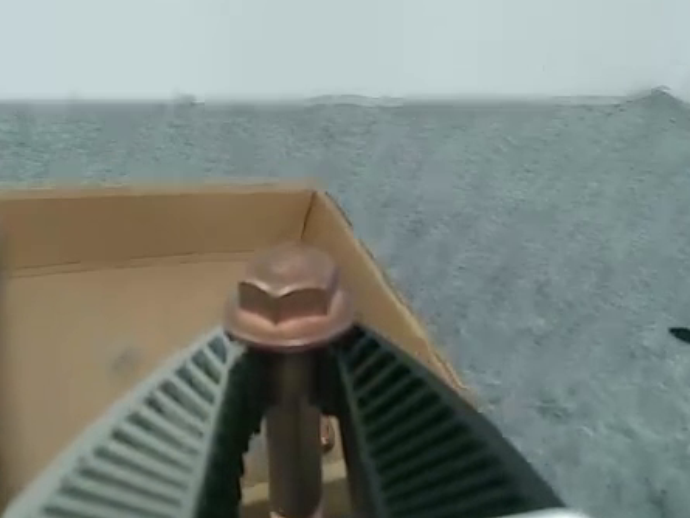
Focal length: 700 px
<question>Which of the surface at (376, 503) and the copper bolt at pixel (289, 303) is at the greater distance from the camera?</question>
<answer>copper bolt at pixel (289, 303)</answer>
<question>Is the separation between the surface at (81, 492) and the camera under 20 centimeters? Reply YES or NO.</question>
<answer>YES.</answer>
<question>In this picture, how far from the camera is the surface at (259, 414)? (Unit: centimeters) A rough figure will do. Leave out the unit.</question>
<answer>12</answer>
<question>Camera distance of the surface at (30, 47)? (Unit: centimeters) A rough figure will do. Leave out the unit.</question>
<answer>48</answer>
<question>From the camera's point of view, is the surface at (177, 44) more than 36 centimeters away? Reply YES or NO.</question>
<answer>YES.</answer>
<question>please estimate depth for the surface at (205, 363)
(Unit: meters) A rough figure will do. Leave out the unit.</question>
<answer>0.11</answer>
